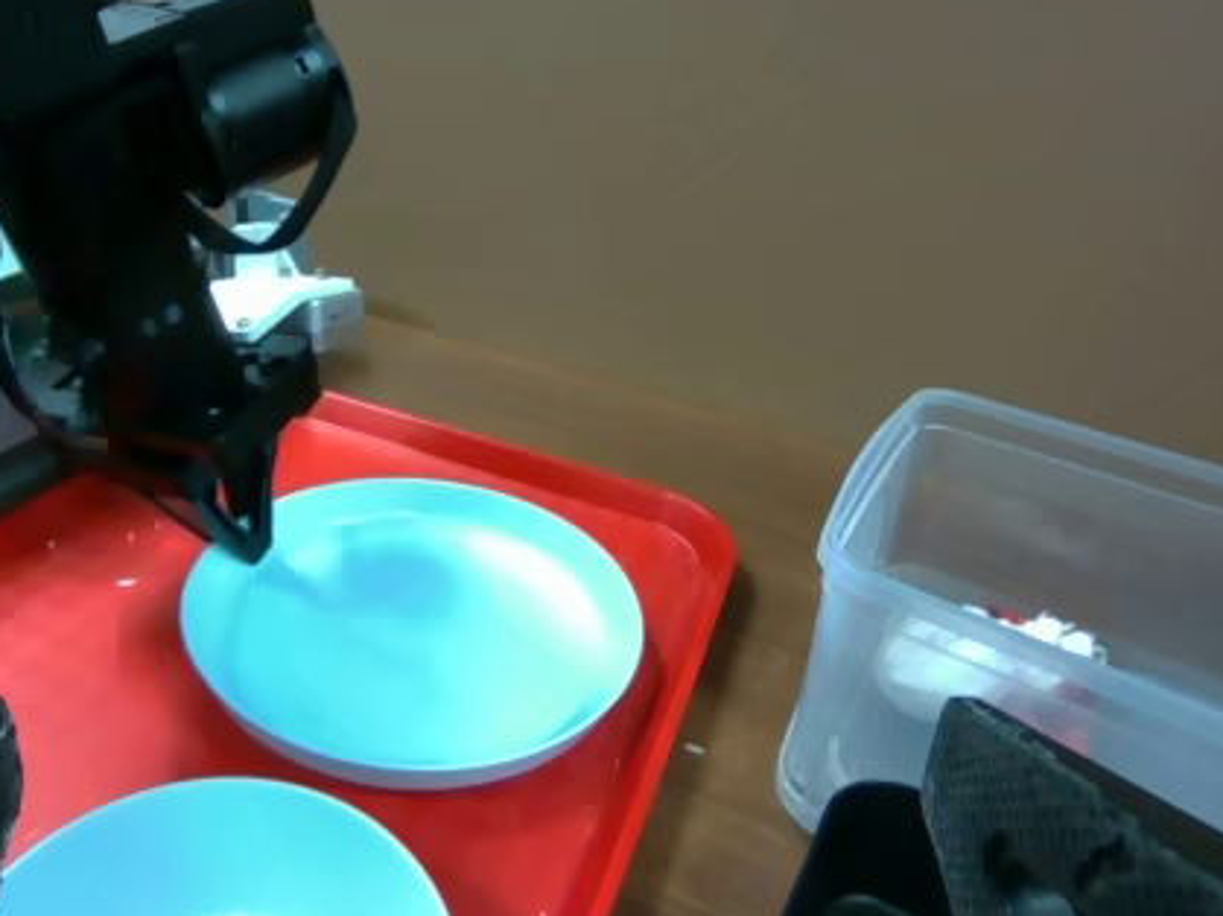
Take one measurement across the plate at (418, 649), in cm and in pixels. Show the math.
True span ≈ 18.0 cm
Edge pixels: (185, 634), (643, 634)
Span in the image = 643 − 185 = 458 px
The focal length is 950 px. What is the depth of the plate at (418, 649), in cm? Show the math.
Distance = focal length × true span ÷ span in the image = 950 × 18.0 ÷ 458 = 37.3 cm
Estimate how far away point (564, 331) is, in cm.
66.7
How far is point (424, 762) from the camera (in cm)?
32.6
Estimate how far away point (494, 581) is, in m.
0.425
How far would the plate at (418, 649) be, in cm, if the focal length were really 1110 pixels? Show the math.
Distance = focal length × true span ÷ span in the image = 1110 × 18.0 ÷ 458 = 43.6 cm
